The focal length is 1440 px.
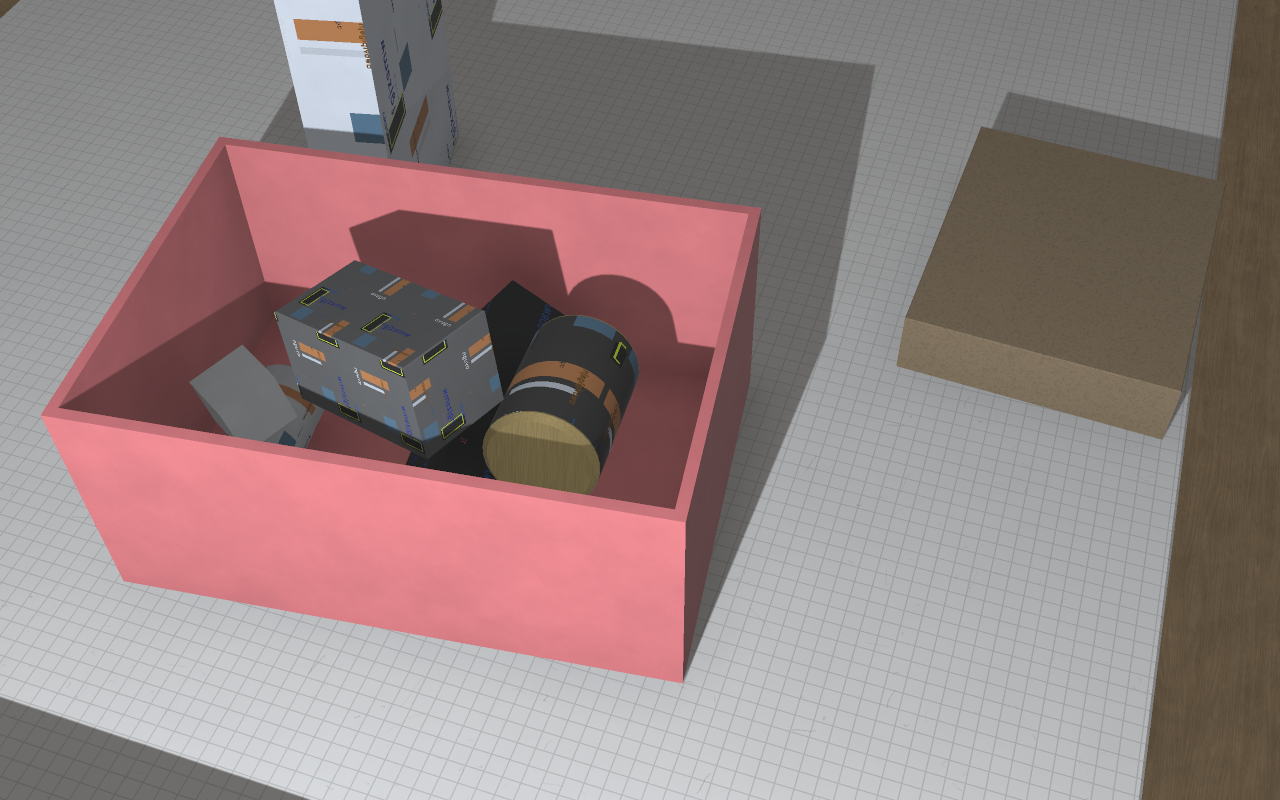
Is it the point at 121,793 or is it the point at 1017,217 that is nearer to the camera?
the point at 121,793

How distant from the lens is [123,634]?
3.063 ft

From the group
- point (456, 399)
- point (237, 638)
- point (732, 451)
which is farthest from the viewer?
point (732, 451)

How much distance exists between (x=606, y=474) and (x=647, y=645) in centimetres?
16.6

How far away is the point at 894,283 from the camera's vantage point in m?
1.138

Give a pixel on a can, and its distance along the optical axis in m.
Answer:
[563,406], 0.858 m

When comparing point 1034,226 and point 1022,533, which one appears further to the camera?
point 1034,226

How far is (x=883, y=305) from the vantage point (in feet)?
3.680

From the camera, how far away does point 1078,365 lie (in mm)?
1008

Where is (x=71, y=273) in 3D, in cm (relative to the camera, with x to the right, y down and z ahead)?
(-45.7, -10.2, 115.8)

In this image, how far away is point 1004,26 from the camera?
53.71 inches

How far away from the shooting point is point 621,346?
36.33 inches

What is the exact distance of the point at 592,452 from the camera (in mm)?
858

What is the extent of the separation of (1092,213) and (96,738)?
80.1 cm

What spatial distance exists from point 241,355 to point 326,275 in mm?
135

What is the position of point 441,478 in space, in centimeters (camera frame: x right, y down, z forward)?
(-11.0, 4.4, 79.9)

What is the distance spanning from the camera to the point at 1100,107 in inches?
50.44

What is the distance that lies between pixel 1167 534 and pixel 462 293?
522 millimetres
